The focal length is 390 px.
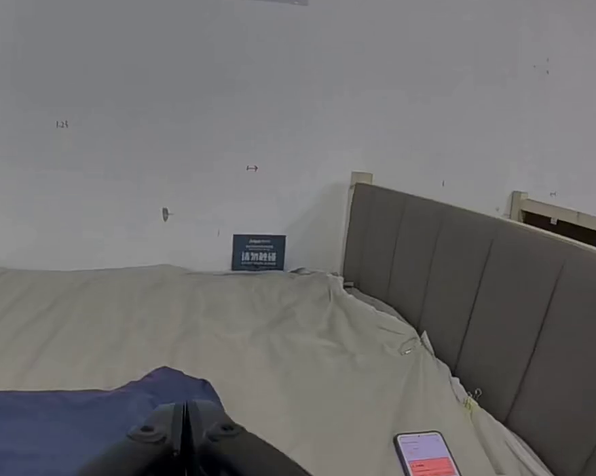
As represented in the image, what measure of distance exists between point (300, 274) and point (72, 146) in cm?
82.9

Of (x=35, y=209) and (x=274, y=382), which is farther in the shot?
(x=35, y=209)

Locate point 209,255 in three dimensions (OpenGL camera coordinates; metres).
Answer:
(-0.286, -0.057, -1.228)

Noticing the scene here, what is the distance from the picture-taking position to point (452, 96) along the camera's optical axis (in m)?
1.371

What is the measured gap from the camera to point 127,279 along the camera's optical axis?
3.328 feet

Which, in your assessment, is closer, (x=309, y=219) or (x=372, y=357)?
(x=372, y=357)

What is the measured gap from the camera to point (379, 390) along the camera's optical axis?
0.620m

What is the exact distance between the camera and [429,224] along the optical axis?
809 millimetres

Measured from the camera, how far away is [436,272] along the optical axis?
764 millimetres

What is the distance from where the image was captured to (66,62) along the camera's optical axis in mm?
955

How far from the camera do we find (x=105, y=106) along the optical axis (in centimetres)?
102.7

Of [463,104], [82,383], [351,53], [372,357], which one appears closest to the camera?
[82,383]

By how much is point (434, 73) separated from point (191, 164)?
3.130 feet

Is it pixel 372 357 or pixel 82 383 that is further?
pixel 372 357

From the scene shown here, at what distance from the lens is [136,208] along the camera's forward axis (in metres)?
1.125

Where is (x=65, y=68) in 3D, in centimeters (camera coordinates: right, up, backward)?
(-68.6, 54.0, -95.9)

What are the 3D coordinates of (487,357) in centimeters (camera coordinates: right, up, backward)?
(32.5, -19.2, -59.1)

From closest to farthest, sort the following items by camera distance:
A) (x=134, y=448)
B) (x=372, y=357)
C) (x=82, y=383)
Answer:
(x=134, y=448) < (x=82, y=383) < (x=372, y=357)

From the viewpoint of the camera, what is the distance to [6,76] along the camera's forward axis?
897 millimetres

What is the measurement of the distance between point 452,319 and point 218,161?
81.8 centimetres

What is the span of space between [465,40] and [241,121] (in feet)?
3.172

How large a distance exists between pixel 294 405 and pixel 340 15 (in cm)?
118.8

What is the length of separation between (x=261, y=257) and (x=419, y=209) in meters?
0.597
